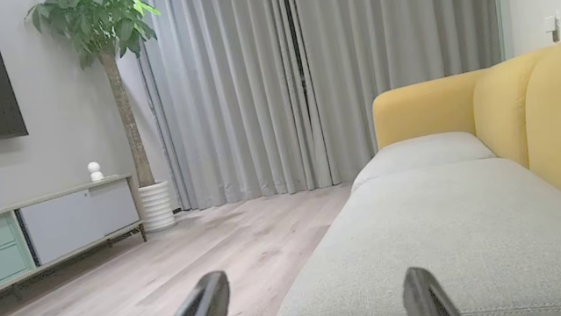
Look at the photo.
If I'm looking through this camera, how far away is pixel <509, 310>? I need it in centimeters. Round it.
49
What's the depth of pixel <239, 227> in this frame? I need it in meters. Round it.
2.86
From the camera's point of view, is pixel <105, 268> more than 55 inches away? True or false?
True.
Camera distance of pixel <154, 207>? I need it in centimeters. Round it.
338
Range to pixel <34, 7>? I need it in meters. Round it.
3.14
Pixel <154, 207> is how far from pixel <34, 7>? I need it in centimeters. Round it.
150
